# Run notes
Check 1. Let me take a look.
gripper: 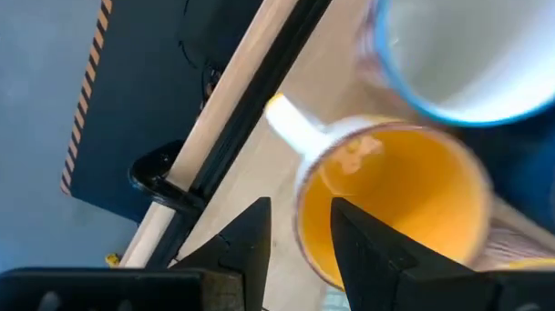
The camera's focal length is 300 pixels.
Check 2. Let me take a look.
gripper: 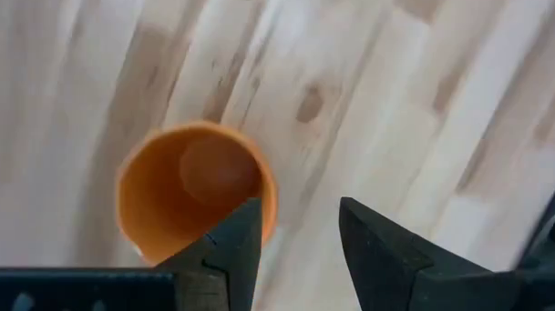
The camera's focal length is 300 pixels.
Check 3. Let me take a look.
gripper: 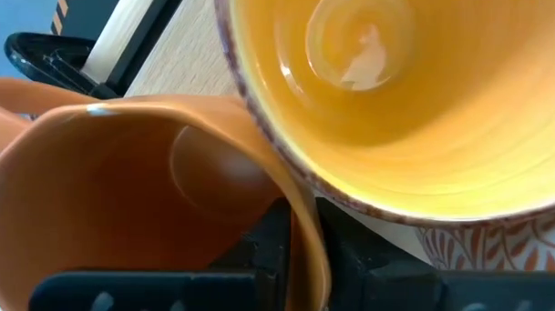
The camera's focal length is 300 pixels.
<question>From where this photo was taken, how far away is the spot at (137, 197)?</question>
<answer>13.3 centimeters</answer>
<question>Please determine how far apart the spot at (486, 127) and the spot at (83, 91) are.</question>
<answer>19.5 centimeters</answer>
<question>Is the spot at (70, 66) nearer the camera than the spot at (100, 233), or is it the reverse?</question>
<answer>the spot at (100, 233)</answer>
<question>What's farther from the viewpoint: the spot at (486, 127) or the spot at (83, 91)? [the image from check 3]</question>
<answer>the spot at (83, 91)</answer>
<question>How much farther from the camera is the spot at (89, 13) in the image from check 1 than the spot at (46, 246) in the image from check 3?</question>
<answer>95.3 centimeters</answer>
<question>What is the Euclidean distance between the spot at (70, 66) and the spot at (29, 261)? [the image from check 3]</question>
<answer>13.4 centimeters</answer>
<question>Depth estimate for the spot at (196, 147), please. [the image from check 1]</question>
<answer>27.1 centimeters</answer>
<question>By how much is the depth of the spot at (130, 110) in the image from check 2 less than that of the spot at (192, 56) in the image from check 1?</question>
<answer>39.7 centimeters</answer>
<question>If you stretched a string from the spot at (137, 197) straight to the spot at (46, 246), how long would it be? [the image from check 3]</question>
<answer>4.1 centimeters</answer>
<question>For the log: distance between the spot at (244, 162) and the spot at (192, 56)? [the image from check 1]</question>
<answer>48.9 centimeters</answer>
